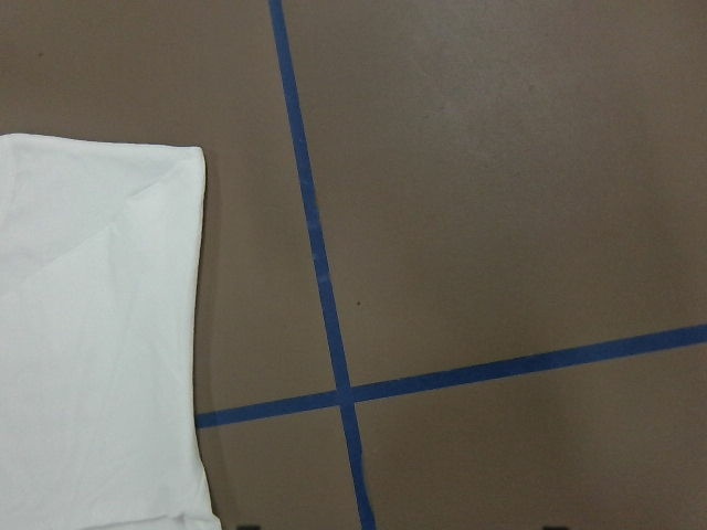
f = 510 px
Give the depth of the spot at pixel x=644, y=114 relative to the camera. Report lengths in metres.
It's roughly 0.300 m from the lens.
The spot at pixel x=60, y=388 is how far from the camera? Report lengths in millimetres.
389 mm or so.
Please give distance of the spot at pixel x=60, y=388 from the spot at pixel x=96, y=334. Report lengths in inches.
I'd say 2.0 in.
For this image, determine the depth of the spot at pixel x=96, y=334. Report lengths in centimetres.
Somewhere near 38.5 cm.
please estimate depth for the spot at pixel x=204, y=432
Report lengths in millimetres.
Close to 356 mm.
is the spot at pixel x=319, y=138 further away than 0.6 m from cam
No.
